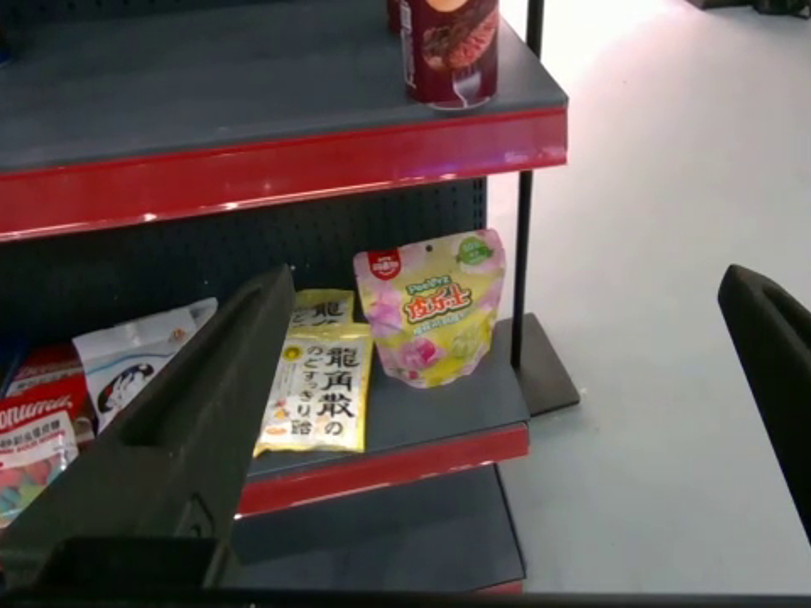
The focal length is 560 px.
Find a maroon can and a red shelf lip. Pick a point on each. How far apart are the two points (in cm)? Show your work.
Maroon can: pixel (450, 31), depth ~ 33.8 cm
Red shelf lip: pixel (2, 208), depth ~ 33.7 cm
Difference in the image plane ~ 29.3 cm
Depth difference = 33.8 - 33.7 = 0.1 cm
Total distance = sqrt(difference in the image plane**2 + depth difference**2) = sqrt(29.3**2 + 0.1**2) = 29.3 cm
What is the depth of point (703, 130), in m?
2.114
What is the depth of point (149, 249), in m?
0.739
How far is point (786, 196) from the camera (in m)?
1.864
